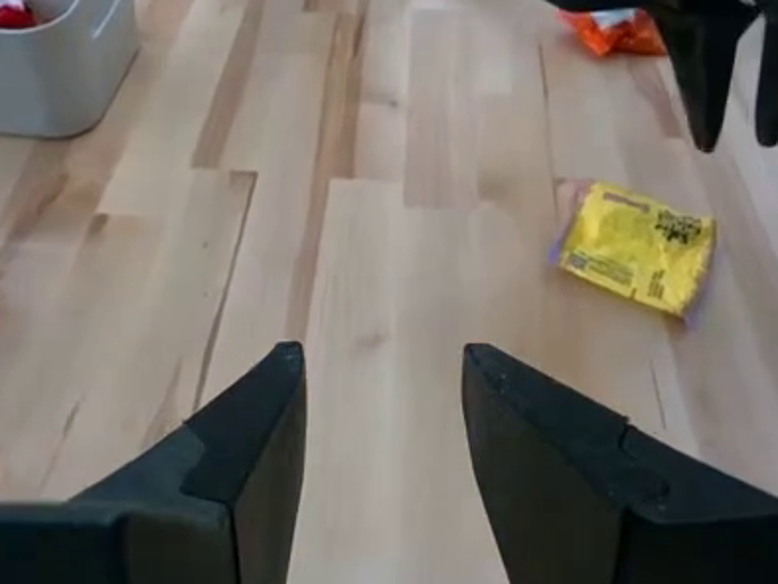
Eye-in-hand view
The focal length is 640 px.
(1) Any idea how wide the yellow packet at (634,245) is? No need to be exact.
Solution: Roughly 7 centimeters.
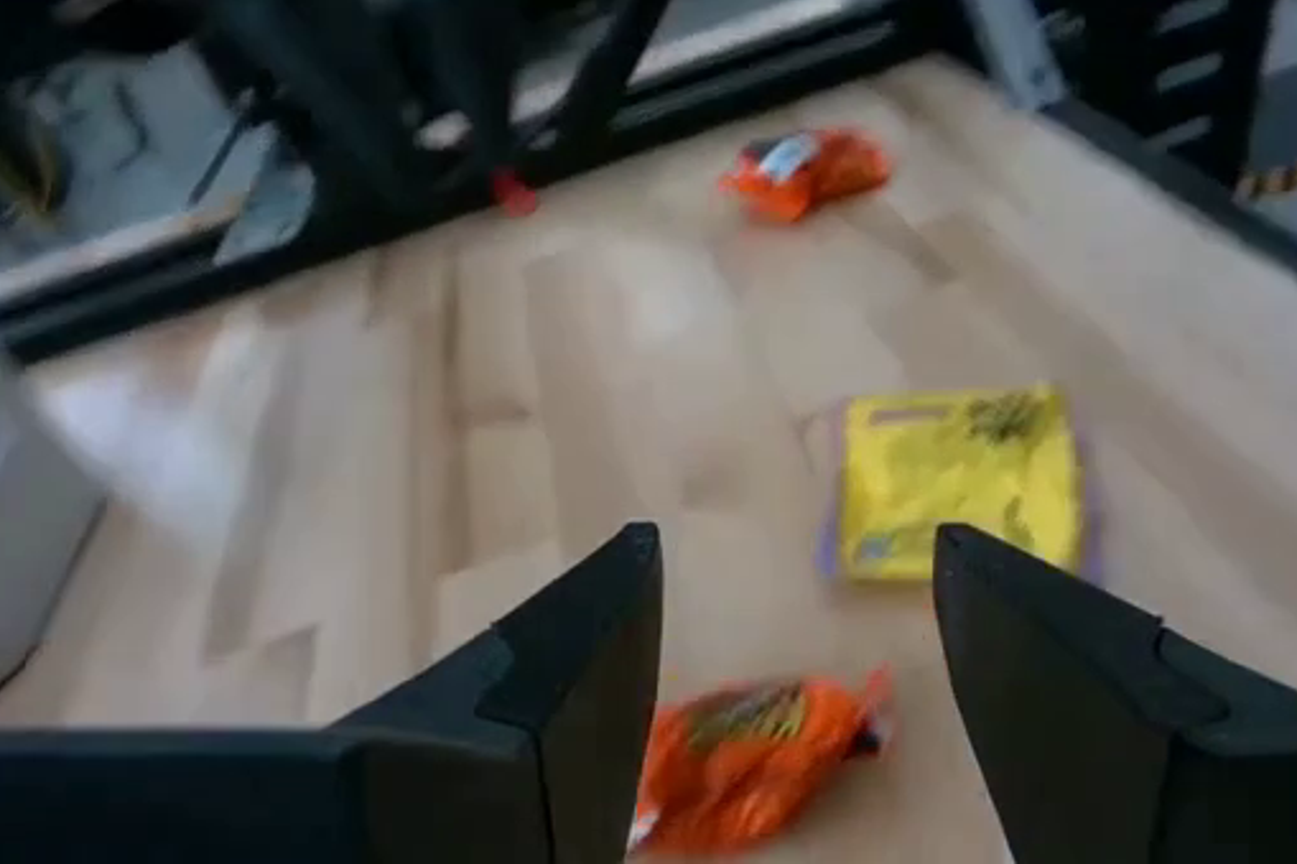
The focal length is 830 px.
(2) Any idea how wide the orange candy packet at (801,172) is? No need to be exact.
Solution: Roughly 4 centimeters.
